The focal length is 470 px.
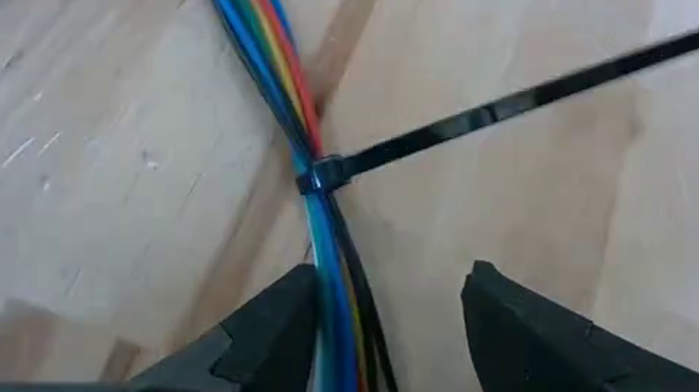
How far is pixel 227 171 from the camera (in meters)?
0.099

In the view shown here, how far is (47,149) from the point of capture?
0.296 feet

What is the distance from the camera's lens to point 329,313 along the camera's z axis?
98 mm

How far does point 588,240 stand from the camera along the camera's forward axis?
0.397 ft

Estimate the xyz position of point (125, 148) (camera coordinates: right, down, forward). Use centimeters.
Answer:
(-4.6, -1.0, 9.4)

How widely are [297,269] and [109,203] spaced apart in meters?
0.040

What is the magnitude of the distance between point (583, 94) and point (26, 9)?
0.446 ft

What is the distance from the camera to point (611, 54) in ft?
0.448

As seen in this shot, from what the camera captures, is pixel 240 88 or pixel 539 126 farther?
pixel 539 126

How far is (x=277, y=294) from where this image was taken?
86mm

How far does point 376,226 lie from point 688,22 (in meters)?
0.125

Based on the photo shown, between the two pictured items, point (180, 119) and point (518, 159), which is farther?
point (518, 159)

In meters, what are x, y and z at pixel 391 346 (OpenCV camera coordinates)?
(0.009, 0.033, 0.102)

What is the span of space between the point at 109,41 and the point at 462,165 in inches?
3.29

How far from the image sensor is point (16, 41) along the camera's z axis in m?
0.092

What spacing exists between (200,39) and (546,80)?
89mm

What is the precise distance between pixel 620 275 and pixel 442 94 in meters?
0.066

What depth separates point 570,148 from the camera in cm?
12.5

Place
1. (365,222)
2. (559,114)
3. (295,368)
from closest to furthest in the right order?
(295,368)
(365,222)
(559,114)

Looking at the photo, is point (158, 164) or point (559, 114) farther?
point (559, 114)

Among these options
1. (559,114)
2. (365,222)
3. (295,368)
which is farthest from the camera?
(559,114)

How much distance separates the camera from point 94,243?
0.293ft

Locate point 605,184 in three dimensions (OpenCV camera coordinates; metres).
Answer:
(0.069, -0.003, 0.126)
